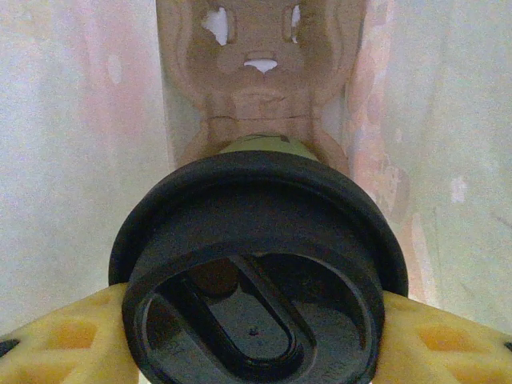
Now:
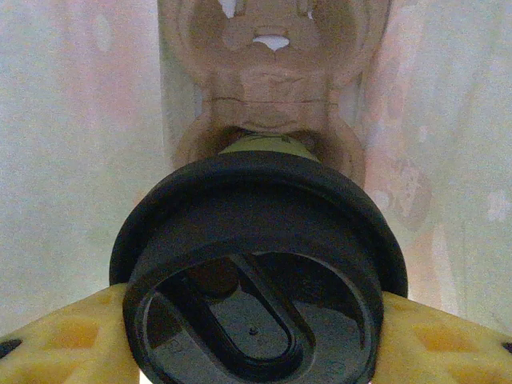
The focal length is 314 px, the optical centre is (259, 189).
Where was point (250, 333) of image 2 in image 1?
moved
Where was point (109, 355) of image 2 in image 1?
on the gripper
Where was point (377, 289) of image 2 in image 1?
on the gripper
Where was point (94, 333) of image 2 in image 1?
on the gripper
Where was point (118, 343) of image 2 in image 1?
on the gripper
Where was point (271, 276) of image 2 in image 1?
moved
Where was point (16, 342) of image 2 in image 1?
on the gripper
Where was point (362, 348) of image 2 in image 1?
on the gripper
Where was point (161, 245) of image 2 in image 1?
on the gripper
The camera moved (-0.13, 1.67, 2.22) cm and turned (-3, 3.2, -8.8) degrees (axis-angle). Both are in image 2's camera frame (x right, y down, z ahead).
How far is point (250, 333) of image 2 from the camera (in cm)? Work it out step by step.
Match in image 1: it moved, so can't triangulate
Depth ≈ 8.4 cm
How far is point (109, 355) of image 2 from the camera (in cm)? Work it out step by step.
Match in image 1: it moves with the camera, so can't triangulate
Depth ≈ 6.9 cm
